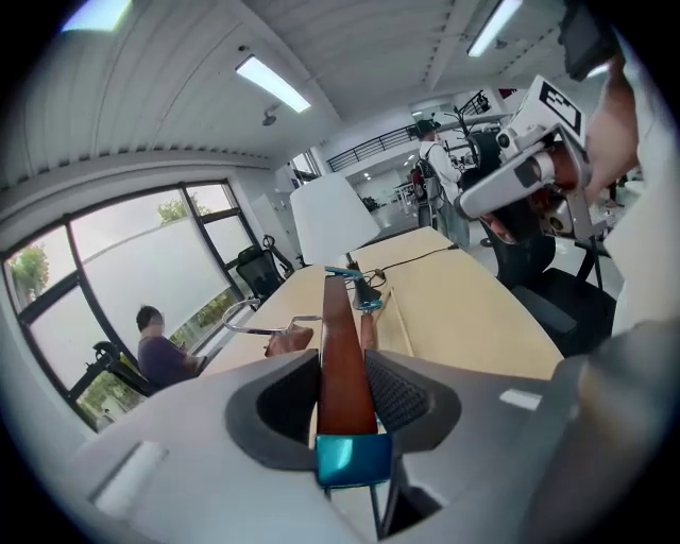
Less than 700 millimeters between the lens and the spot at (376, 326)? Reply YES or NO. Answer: YES
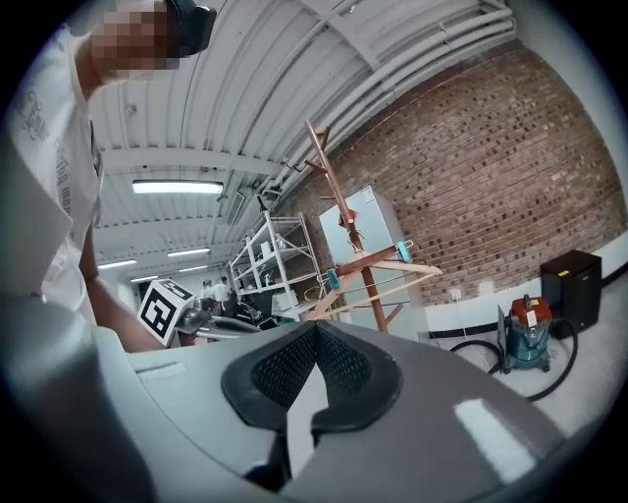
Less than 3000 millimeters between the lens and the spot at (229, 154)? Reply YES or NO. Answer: YES
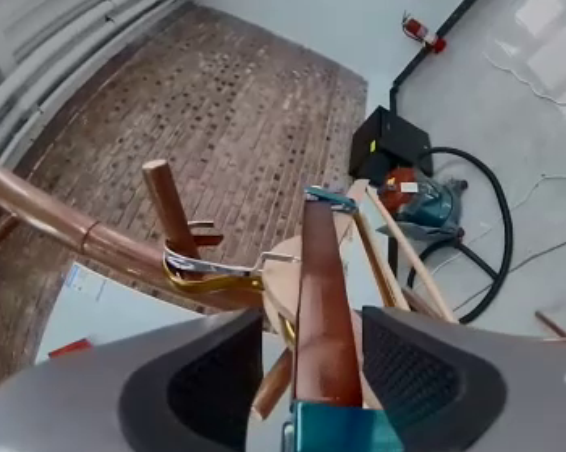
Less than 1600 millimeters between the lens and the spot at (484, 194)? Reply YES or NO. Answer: YES
